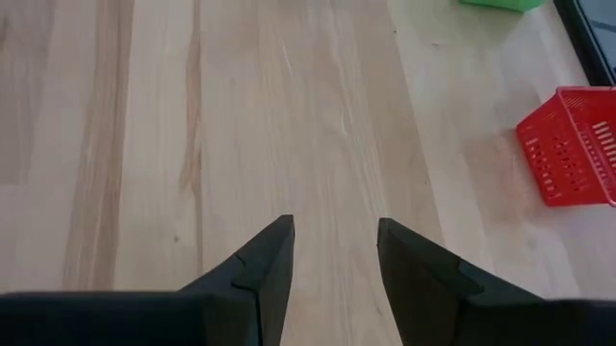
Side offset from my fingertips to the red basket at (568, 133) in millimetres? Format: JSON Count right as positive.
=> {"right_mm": 218}
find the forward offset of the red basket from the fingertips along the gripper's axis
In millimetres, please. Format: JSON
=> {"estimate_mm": 174}
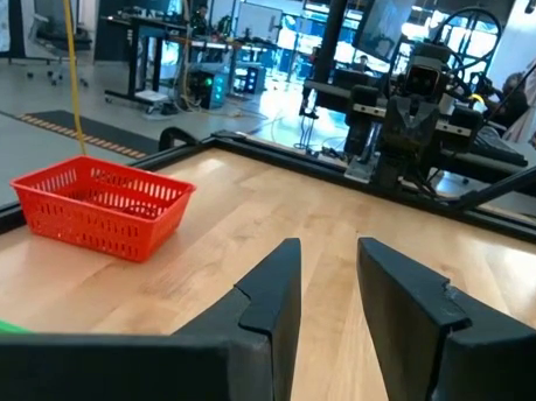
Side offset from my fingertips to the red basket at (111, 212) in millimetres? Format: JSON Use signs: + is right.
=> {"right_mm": -180}
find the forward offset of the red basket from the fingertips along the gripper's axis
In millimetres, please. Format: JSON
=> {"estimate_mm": 227}
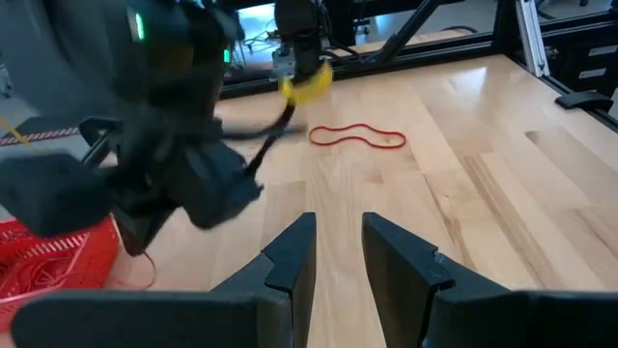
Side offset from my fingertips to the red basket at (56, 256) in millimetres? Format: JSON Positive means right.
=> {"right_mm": -306}
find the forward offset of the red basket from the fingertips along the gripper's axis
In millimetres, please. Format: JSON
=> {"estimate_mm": 207}
